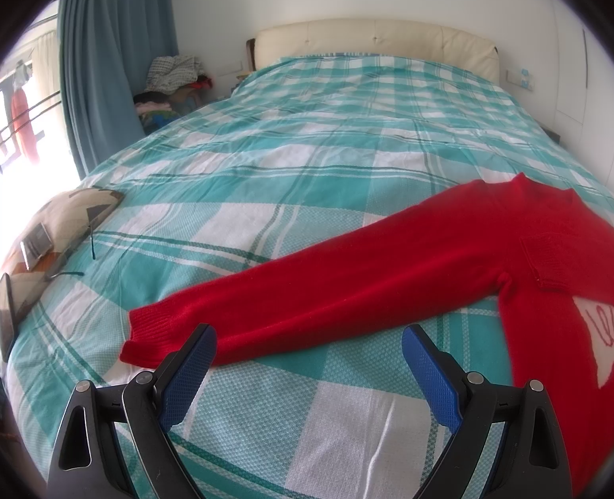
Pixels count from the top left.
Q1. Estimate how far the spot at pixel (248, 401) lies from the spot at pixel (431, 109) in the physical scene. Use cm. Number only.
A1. 93.2

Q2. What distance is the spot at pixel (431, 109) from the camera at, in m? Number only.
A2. 0.677

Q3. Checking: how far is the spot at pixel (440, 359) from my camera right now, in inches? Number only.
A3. 2.9

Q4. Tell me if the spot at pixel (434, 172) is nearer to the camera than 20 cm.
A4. no

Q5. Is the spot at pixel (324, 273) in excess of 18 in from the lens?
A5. no

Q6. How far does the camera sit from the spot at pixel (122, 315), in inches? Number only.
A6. 7.4

